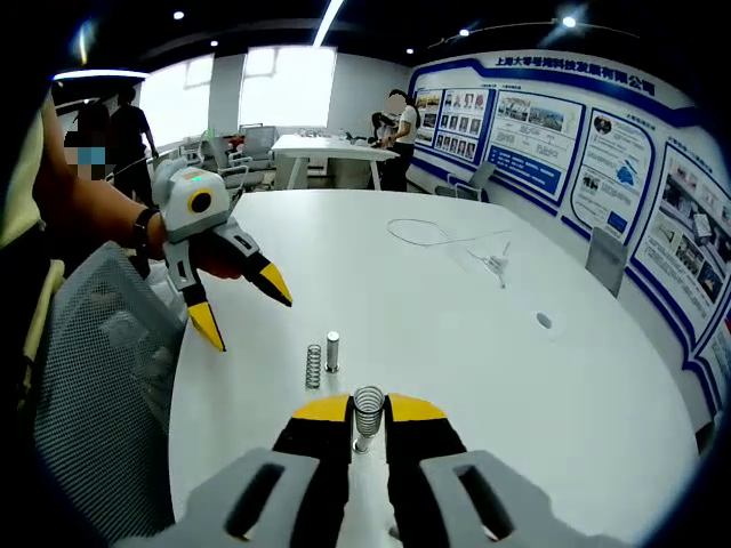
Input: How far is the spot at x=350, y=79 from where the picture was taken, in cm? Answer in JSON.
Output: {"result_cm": 325.0}
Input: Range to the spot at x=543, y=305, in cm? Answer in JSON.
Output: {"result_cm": 42.1}
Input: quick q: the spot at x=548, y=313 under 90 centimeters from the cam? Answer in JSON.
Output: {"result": true}
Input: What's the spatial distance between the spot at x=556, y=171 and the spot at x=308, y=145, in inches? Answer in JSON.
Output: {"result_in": 92.6}
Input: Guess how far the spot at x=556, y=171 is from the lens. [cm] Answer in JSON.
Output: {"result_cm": 153.2}
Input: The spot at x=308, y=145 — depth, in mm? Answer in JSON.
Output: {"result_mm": 1982}
